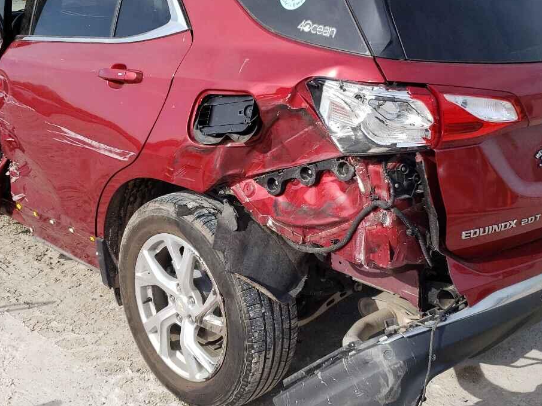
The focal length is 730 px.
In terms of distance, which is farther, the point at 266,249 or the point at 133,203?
the point at 133,203

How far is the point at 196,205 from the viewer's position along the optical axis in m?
2.78

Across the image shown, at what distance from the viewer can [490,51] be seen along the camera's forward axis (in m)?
2.37

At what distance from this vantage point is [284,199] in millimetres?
2469

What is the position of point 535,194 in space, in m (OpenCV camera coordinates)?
(0.89, -0.03, 2.47)

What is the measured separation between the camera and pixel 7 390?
3255mm

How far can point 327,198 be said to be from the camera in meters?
2.35

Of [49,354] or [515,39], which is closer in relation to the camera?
[515,39]

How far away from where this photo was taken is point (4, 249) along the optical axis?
4723 mm

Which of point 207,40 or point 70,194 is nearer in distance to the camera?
point 207,40

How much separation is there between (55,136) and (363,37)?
1.75 meters

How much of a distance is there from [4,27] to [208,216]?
191 cm

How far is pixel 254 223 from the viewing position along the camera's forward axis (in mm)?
2600

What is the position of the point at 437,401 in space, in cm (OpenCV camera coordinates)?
(69, 82, 307)

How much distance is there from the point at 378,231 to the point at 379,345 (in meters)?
0.37

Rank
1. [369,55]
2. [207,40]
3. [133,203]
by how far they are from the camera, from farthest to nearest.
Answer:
[133,203], [207,40], [369,55]

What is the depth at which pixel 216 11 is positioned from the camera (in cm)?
269

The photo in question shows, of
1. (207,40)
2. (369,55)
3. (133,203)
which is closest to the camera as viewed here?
(369,55)

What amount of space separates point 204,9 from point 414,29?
849mm

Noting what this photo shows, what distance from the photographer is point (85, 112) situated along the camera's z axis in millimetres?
3177

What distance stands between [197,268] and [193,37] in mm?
893

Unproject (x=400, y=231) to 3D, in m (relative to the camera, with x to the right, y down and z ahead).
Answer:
(0.39, 0.08, 2.24)

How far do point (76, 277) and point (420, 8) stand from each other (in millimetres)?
2737
